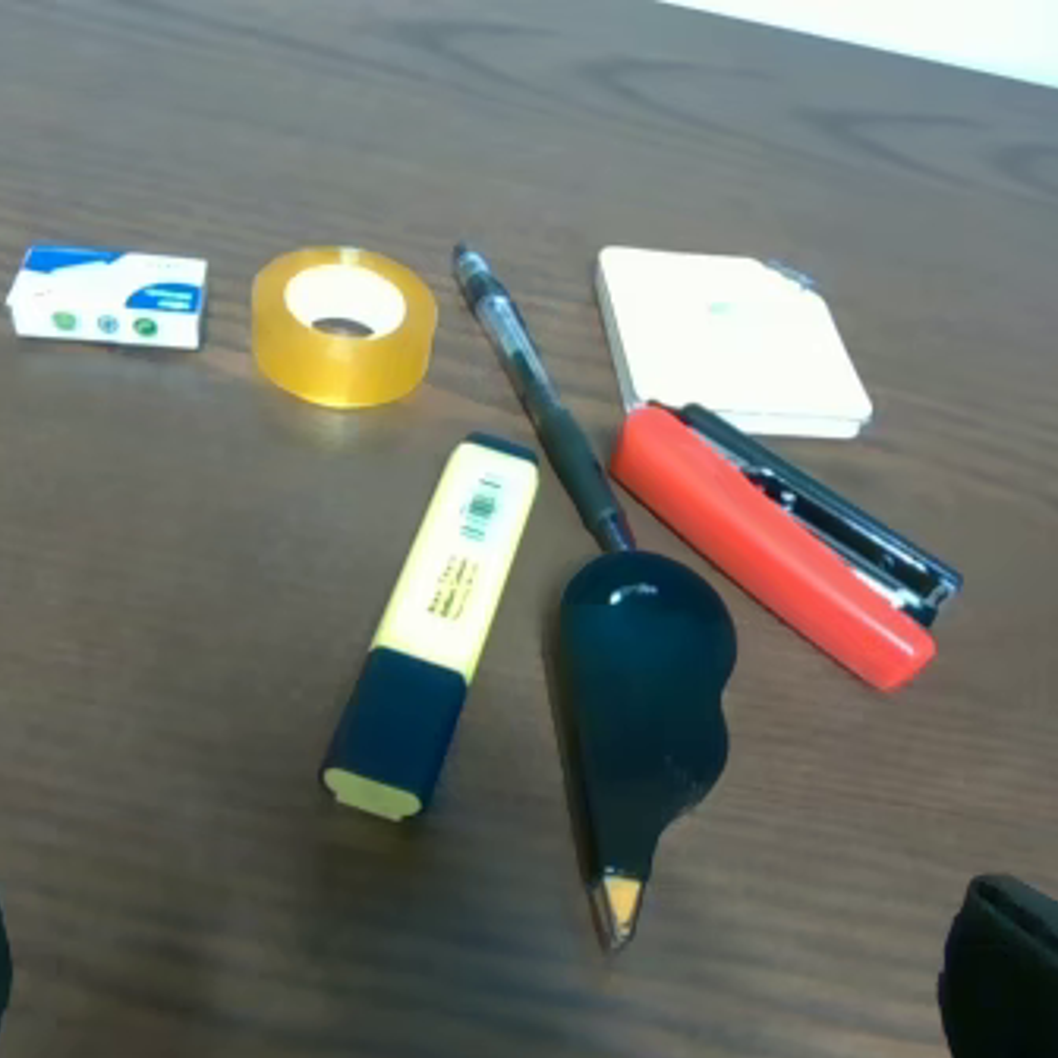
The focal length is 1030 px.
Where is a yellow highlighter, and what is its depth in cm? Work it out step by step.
Pixel: (392, 738)
Edge pixels: (385, 607), (482, 644)
Apparent size = √((482 - 385)² + (644 - 607)²) = 104 px
True size ≈ 2.4 cm
Depth = focal length · true size / apparent size = 1030 · 2.4 / 104 = 23.8 cm
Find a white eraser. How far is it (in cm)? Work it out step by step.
Pixel: (92, 297)
Edge pixels: (11, 288), (199, 305)
Apparent size = √((199 - 11)² + (305 - 288)²) = 189 px
True size ≈ 5.3 cm
Depth = focal length · true size / apparent size = 1030 · 5.3 / 189 = 28.9 cm
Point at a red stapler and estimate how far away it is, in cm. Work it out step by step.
Pixel: (820, 562)
Edge pixels: (621, 433), (933, 640)
Apparent size = √((933 - 621)² + (640 - 433)²) = 374 px
True size ≈ 9.9 cm
Depth = focal length · true size / apparent size = 1030 · 9.9 / 374 = 27.3 cm
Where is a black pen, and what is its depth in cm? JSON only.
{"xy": [568, 455], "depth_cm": 29.6}
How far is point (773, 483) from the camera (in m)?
0.288
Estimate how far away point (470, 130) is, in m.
0.417
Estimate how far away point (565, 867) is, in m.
0.226
